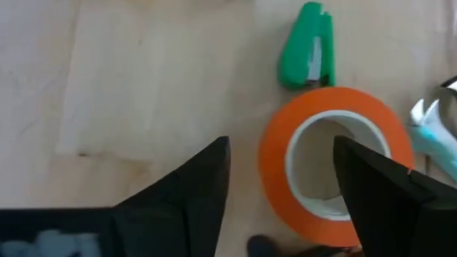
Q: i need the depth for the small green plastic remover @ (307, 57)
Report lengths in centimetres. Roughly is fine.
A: It's 12 cm away.
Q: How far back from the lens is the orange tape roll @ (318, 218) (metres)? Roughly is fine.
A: 0.10 m, roughly.
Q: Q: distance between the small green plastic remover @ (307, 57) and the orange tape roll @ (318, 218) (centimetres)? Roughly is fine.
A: It comes to 7 cm.
